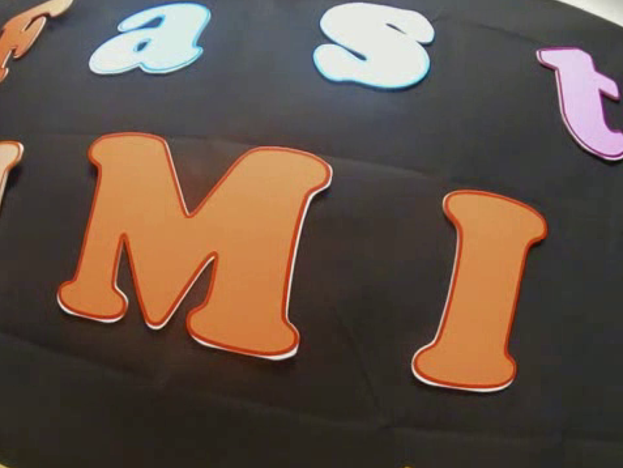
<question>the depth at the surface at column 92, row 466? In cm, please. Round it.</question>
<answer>That's 52 centimeters.</answer>
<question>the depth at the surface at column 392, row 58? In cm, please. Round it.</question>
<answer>That's 61 centimeters.</answer>
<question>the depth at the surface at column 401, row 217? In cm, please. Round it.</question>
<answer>That's 54 centimeters.</answer>
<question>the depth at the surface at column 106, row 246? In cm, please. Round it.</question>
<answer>That's 55 centimeters.</answer>
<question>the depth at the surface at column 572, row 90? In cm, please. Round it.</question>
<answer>That's 60 centimeters.</answer>
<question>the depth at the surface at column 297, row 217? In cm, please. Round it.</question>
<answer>That's 54 centimeters.</answer>
